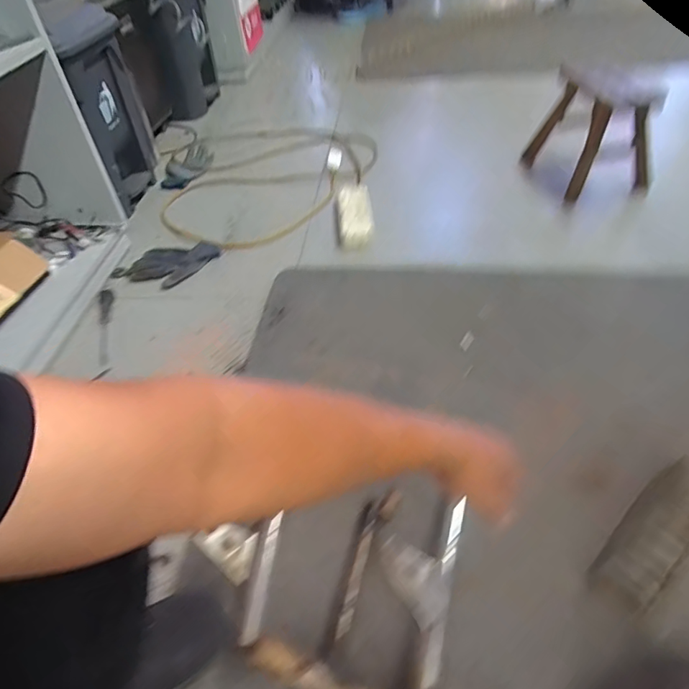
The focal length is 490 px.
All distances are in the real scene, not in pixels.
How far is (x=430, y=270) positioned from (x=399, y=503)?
53.6 centimetres

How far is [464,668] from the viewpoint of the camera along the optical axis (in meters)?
0.58

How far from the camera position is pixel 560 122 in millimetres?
1424

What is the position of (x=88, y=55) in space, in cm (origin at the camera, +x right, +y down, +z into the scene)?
(-60.3, -68.1, 115.9)

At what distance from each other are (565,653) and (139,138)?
1.54 m

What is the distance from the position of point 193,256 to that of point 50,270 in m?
0.31

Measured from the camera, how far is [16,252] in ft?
3.22

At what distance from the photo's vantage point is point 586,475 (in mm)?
702

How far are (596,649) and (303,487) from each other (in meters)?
0.48

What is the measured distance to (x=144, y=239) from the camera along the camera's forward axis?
1.29m

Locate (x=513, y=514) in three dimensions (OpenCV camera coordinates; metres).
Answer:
(0.240, 0.241, 0.698)

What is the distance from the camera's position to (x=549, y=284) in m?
1.04

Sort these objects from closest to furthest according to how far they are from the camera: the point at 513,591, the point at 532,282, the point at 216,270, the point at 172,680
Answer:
1. the point at 172,680
2. the point at 513,591
3. the point at 532,282
4. the point at 216,270

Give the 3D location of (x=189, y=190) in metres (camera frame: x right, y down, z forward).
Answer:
(-0.469, -0.464, 1.490)

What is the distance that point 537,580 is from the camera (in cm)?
63.8

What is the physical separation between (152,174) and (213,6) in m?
0.99

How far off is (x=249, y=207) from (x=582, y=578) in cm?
118.0

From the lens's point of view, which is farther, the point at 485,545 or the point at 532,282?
the point at 532,282

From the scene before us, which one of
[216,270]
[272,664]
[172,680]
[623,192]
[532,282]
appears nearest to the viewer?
[272,664]

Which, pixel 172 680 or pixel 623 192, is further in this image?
pixel 623 192

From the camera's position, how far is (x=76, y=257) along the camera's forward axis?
1121 millimetres

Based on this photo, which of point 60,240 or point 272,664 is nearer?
point 272,664

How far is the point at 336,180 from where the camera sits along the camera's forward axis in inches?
57.83
